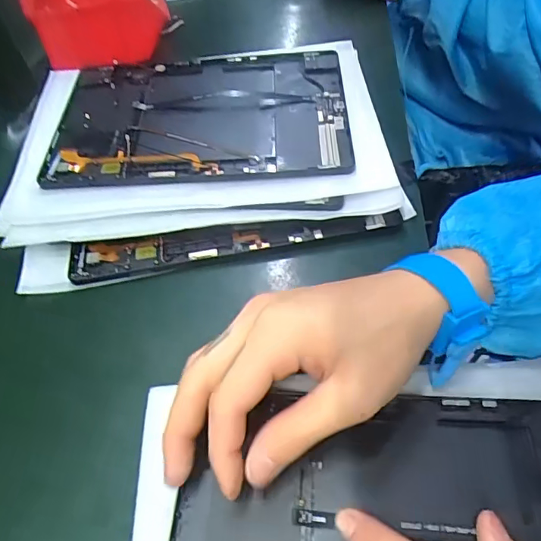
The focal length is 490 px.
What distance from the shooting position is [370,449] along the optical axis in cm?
25.5

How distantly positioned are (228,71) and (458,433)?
339mm

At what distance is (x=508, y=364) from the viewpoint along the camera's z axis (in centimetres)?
28.1

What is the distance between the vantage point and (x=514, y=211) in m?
0.27

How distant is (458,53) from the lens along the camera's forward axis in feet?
1.60

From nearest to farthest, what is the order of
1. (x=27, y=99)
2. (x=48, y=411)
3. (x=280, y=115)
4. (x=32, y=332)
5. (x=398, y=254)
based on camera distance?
(x=48, y=411)
(x=32, y=332)
(x=398, y=254)
(x=280, y=115)
(x=27, y=99)

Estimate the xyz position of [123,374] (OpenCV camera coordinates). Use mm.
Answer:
(-88, 62, 290)

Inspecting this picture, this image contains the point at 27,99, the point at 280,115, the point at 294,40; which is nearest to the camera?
the point at 280,115

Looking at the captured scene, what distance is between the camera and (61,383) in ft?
0.95

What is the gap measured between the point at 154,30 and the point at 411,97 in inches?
14.21

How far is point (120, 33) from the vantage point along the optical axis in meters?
0.49

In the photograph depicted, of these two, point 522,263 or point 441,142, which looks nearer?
point 522,263

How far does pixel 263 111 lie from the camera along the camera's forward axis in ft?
1.31

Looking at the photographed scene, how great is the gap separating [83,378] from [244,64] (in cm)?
29.6

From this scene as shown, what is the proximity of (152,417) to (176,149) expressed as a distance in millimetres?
201

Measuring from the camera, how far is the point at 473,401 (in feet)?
0.85

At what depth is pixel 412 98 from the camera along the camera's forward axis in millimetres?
666

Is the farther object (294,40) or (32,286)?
(294,40)

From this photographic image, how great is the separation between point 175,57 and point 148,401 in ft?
1.50

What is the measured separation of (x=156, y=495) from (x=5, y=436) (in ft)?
0.32

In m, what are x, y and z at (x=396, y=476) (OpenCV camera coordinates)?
(0.064, 0.105, 0.247)

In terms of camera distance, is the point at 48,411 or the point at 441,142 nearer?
the point at 48,411

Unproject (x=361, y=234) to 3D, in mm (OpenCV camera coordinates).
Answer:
(63, -25, 337)
